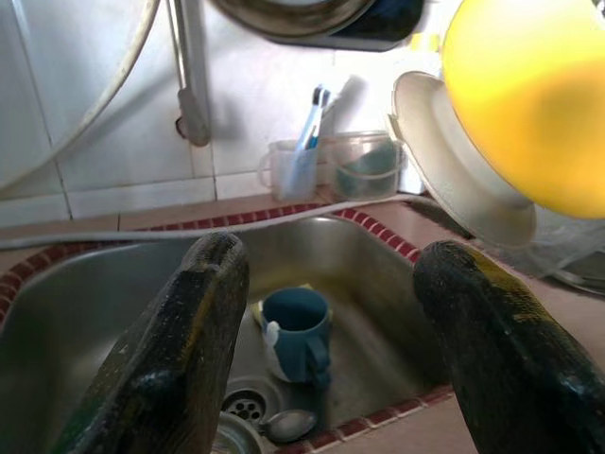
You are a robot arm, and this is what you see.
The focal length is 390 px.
In the comparison between pixel (555, 339) and the blue mug at (295, 333), the closer to the camera is pixel (555, 339).
Pixel (52, 383) lies at roughly thirty-nine centimetres from the camera.
From the lens, pixel (239, 212) is about fifty-three centimetres away.
Pixel (11, 307) sits thirty-five centimetres from the camera.
Measured from the camera, pixel (302, 231) is fifty-three centimetres away.
The distance between the lens and pixel (405, 216) is fifty-two centimetres.
